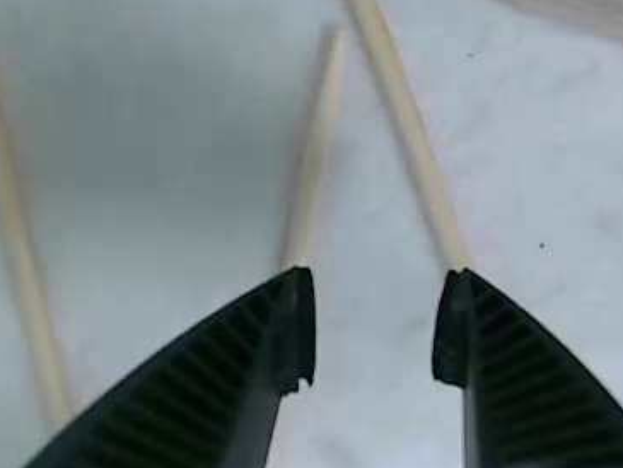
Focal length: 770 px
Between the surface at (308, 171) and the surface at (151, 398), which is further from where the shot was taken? The surface at (308, 171) is further away.
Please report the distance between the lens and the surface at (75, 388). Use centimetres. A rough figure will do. It's roughly 18 cm from the lens.
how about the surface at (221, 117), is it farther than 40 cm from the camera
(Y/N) N
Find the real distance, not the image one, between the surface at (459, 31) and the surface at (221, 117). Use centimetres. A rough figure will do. Straight line: 6 cm.
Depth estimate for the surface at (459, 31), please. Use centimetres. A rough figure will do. Maybe 17 cm.
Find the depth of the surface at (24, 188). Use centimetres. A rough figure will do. 18 cm, roughly.
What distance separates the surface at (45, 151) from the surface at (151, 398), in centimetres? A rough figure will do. approx 9 cm
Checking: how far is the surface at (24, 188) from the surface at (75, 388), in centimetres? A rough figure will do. About 5 cm apart.
